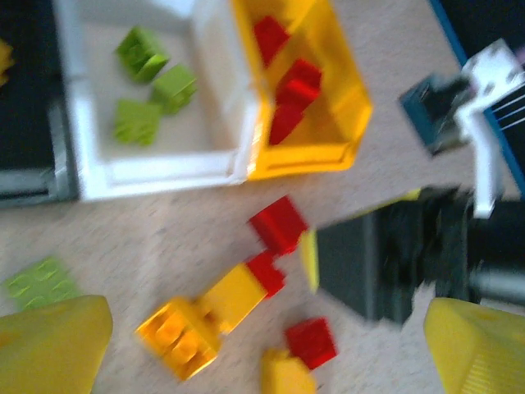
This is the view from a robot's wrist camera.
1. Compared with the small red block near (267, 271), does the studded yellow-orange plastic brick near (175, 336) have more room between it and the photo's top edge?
Yes.
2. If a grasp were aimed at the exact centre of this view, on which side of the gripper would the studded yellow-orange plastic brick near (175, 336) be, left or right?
Left.
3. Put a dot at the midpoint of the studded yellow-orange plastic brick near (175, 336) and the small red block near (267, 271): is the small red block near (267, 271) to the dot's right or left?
Right.
